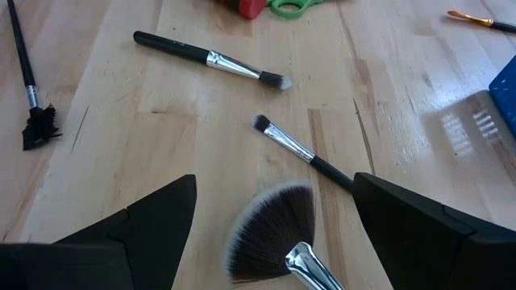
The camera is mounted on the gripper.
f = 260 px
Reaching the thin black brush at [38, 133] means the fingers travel 15.2 cm left, 0.2 cm up and 6.3 cm forward.
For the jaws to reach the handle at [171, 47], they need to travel 8.2 cm left, 5.3 cm up and 13.5 cm forward.
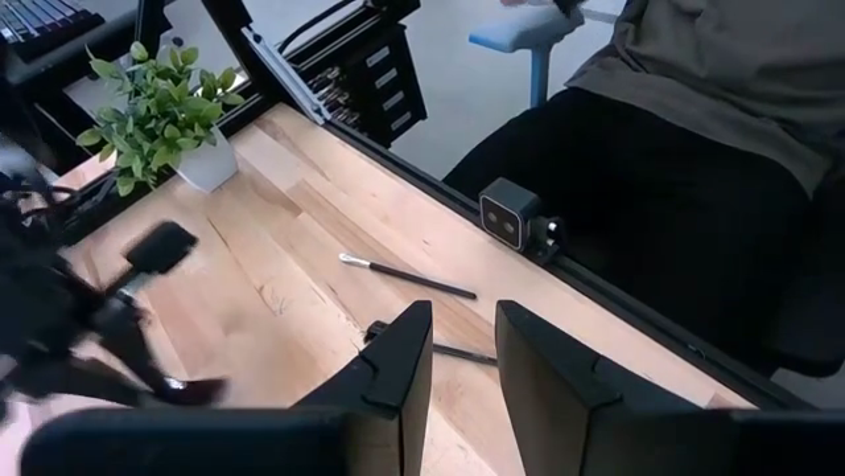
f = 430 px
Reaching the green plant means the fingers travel 27.9 cm left, 1.9 cm up and 34.8 cm forward.
